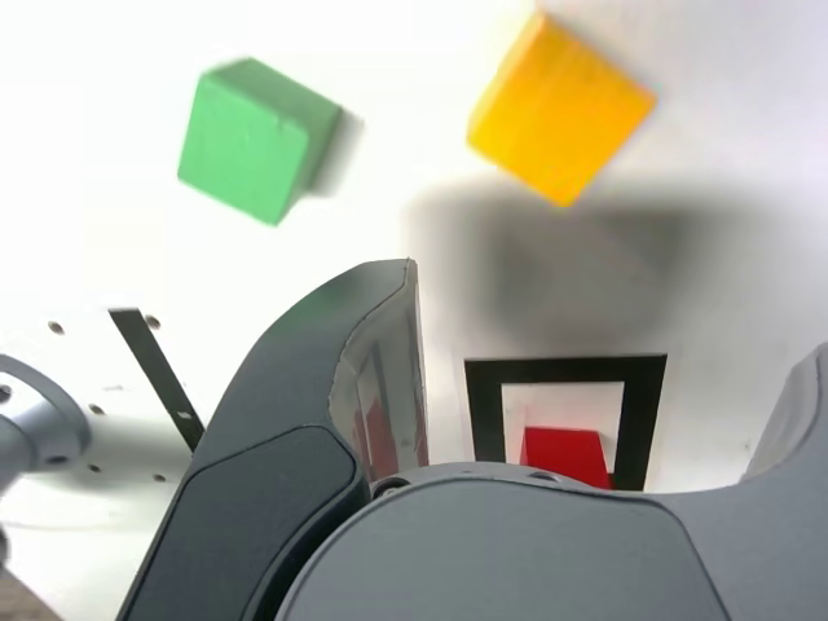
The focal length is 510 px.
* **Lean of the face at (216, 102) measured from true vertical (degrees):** 88
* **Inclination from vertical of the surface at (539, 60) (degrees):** 87
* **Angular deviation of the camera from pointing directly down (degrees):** 36
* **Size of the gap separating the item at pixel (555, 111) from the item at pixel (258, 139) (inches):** 2
